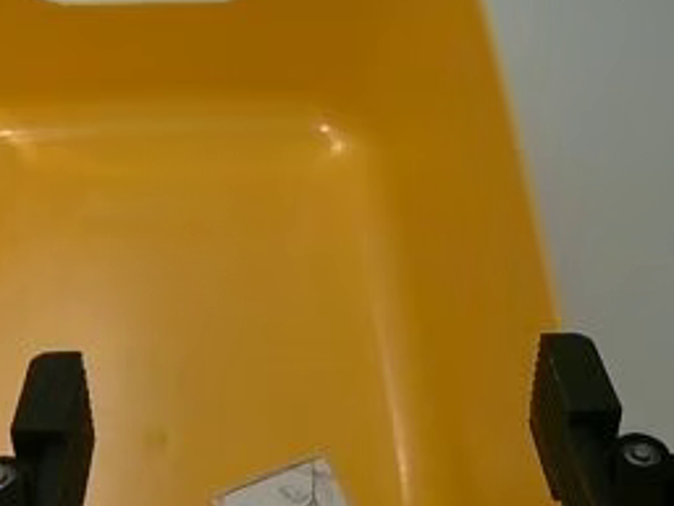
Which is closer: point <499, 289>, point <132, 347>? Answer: point <499, 289>
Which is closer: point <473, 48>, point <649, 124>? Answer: point <473, 48>
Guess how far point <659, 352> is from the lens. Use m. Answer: 0.400m
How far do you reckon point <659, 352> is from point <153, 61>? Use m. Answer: 0.222m
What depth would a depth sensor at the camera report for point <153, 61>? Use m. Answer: 0.387m
